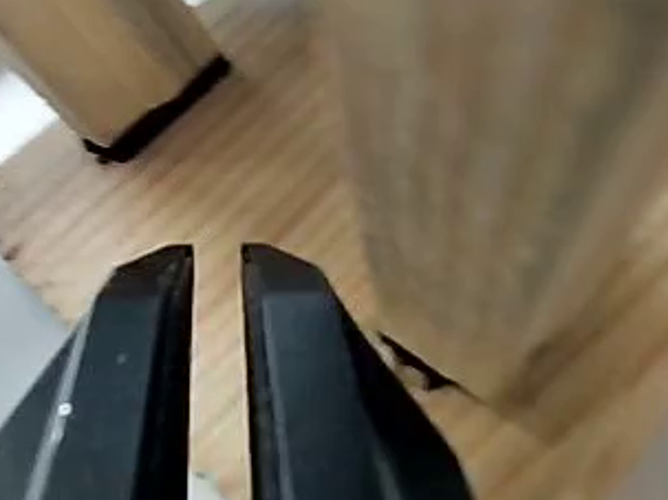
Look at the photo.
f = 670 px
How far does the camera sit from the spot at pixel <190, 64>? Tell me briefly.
The camera depth at the spot at pixel <190, 64> is 17.6cm.
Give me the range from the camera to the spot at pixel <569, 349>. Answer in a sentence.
From the viewpoint of this photo, the spot at pixel <569, 349> is 12.0cm away.
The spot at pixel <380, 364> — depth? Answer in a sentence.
Relative to the camera, the spot at pixel <380, 364> sits at a depth of 7.1cm.
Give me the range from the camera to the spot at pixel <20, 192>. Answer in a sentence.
The distance from the camera to the spot at pixel <20, 192> is 17.8cm.
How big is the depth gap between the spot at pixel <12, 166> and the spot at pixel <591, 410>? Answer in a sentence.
The front-to-back separation from the spot at pixel <591, 410> back to the spot at pixel <12, 166> is 7.0cm.
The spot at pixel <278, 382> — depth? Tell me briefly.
The spot at pixel <278, 382> is at a depth of 6.6cm.
